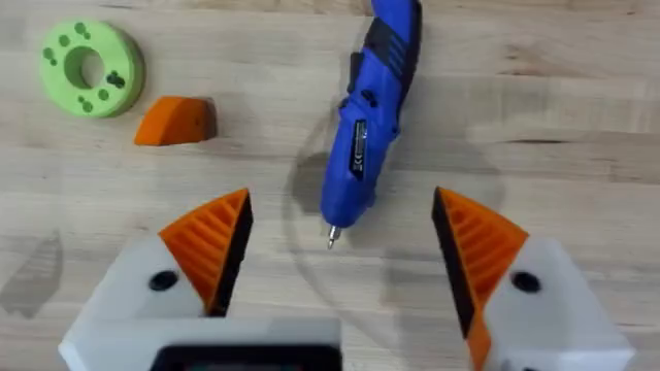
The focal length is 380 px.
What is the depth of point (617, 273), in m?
0.36
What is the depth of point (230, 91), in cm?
35.4
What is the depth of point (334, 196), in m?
0.32
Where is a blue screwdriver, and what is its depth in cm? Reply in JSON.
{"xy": [384, 65], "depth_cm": 30.7}
